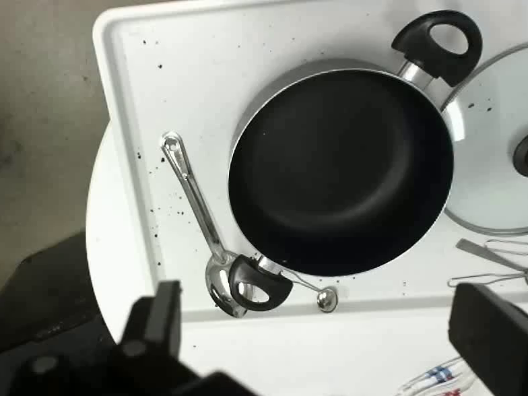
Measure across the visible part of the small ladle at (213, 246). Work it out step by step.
Physical span: about 28.2 cm
Endpoints: (177, 134), (237, 317)
Apparent span = sqrt((237 - 177)^2 + (317 - 134)^2) = 193 px
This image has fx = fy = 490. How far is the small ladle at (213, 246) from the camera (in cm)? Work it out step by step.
Distance from the camera = focal length * physical span / apparent span = 490 * 28.2 / 193 = 71.6 cm
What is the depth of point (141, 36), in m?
0.586
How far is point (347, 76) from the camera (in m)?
0.587
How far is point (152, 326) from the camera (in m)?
0.127
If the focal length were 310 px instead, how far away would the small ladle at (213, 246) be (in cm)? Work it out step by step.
Distance from the camera = focal length * physical span / apparent span = 310 * 28.2 / 193 = 45.3 cm
